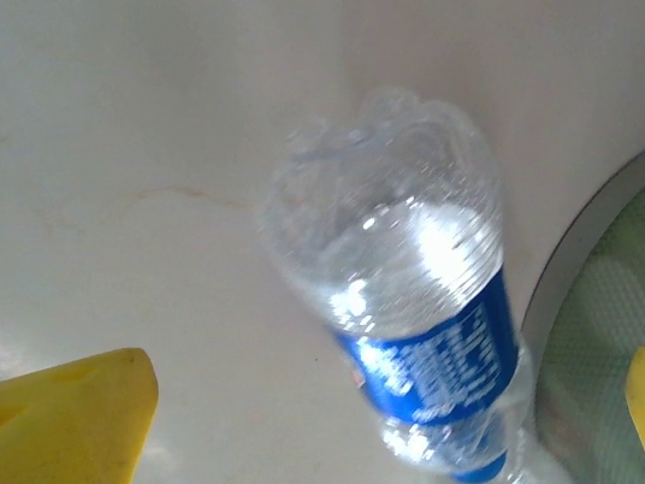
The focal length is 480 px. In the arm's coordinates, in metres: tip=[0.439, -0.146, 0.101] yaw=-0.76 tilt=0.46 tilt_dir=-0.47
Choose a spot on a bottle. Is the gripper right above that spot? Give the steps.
Bottle: pixel (382, 213)
Spot straight below the gripper: (348, 315)
Offset right in the image ≈ 0.011 m
Offset up in the image ≈ 0.023 m
Image right, in the arm's axes = (cos(yaw), sin(yaw)) = (cos(-0.76), sin(-0.76)) = (0.725, -0.689)
Image up, in the arm's axes = (-sin(yaw), cos(yaw)) = (0.689, 0.725)
Move = offset right × image right + offset up × image up = 0.011 × (0.725, -0.689) + 0.023 × (0.689, 0.725) = (0.024, 0.009) m
Goal = tip + move = (0.439, -0.146) + (0.024, 0.009) = (0.463, -0.137) m
Length of the move = √(0.024² + 0.009²) = 0.026 m
Lined up (within 0.02 m)? 0.026 ≥ 0.02, so no
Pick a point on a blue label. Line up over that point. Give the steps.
Blue label: pixel (437, 376)
Spot straight below the gripper: (348, 315)
Offset right in the image ≈ 0.023 m
Offset up in the image ≈ -0.023 m
Image right, in the arm's axes = (cos(yaw), sin(yaw)) = (cos(-0.76), sin(-0.76)) = (0.725, -0.689)
Image up, in the arm's axes = (-sin(yaw), cos(yaw)) = (0.689, 0.725)
Move = offset right × image right + offset up × image up = 0.023 × (0.725, -0.689) + (-0.023) × (0.689, 0.725) = (0.001, -0.033) m
Goal = tip + move = (0.439, -0.146) + (0.001, -0.033) = (0.440, -0.179) m
Length of the move = √(0.001² + (-0.033)²) = 0.033 m
Lined up to begin with (within 0.02 m)? 0.033 ≥ 0.02, so no
